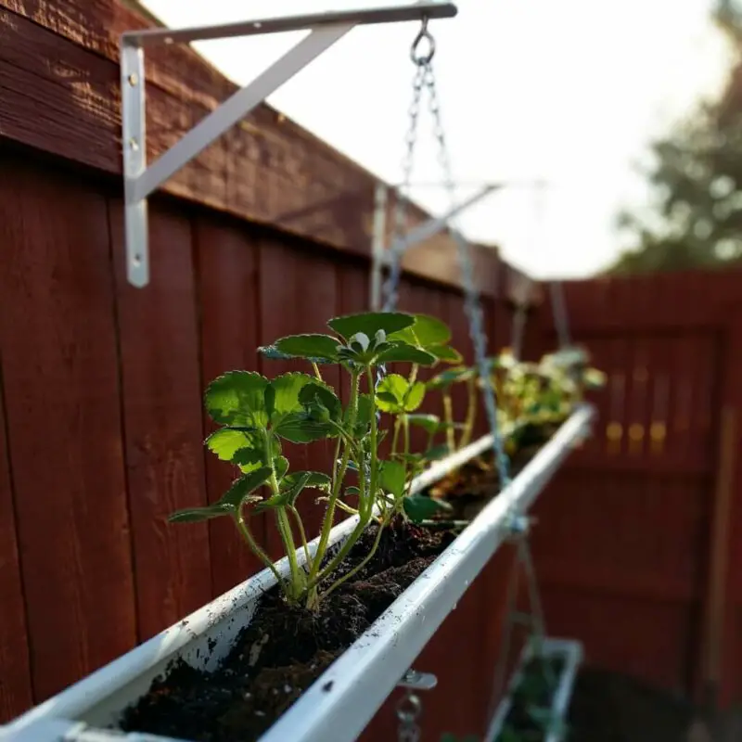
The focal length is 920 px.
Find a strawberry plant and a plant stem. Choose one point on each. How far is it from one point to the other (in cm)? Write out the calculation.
Strawberry plant: pixel (312, 421), depth ~ 57.3 cm
Plant stem: pixel (362, 505), depth ~ 62.6 cm
Offset in the image plane ~ 6.8 cm
Depth offset = 62.6 - 57.3 = 5.3 cm
Distance = sqrt(offset in the image plane**2 + depth offset**2) = sqrt(6.8**2 + 5.3**2) = 8.6 cm
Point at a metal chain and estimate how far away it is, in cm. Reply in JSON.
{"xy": [468, 287], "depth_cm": 80.3}
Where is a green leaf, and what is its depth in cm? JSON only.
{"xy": [225, 500], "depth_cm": 54.5}
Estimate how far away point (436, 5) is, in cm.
61.3
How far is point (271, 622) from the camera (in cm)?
57.3
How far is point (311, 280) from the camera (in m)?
0.953
